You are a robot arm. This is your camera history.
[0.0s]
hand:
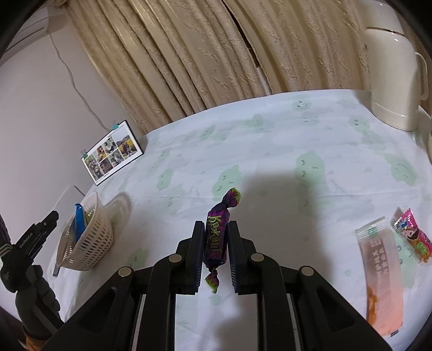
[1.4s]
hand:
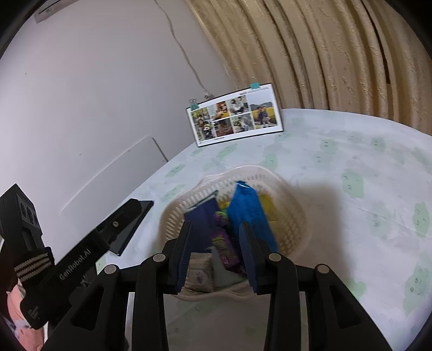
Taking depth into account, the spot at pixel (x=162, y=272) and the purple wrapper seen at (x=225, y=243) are 101 mm apart.
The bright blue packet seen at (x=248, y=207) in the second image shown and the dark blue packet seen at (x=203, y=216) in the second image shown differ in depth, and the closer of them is the bright blue packet.
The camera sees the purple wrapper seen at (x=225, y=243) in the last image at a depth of 163 mm.
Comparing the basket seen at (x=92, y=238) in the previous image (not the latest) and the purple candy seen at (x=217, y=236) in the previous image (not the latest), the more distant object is the basket.
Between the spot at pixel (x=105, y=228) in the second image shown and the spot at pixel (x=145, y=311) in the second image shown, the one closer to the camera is the spot at pixel (x=145, y=311) in the second image shown.
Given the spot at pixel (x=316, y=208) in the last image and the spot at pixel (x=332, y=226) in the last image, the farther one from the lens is the spot at pixel (x=316, y=208) in the last image.
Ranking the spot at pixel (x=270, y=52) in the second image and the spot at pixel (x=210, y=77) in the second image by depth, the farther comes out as the spot at pixel (x=210, y=77) in the second image.
